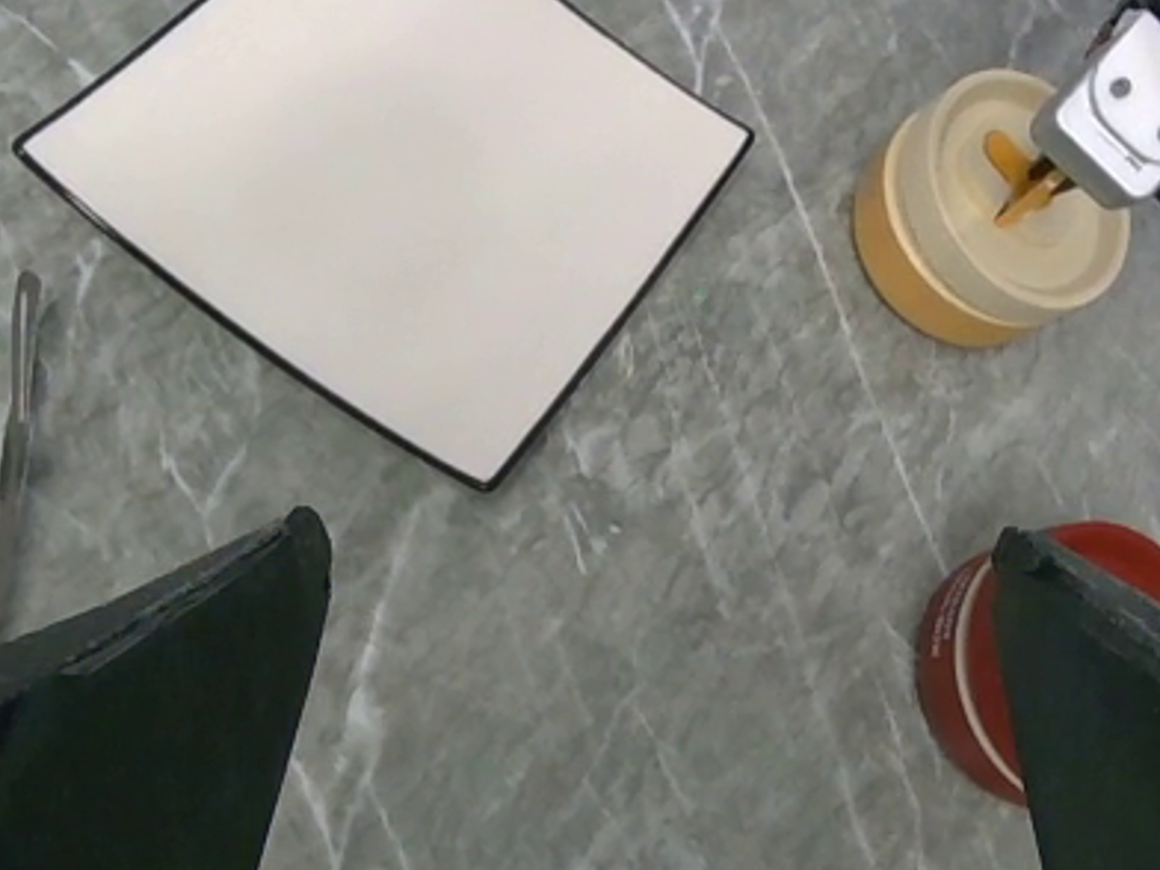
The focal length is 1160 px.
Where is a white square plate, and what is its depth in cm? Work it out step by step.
Position in the image: (374, 152)
Edges: (198, 0), (613, 328)
Span in pixels = √((613 − 198)² + (328 − 0)²) = 529 px
Real span ≈ 21.4 cm
Distance from the camera = focal length × real span ÷ span in pixels = 1160 × 21.4 ÷ 529 = 46.9 cm
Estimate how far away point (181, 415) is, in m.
0.43
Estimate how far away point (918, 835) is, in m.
0.48
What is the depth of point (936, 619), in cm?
49.3
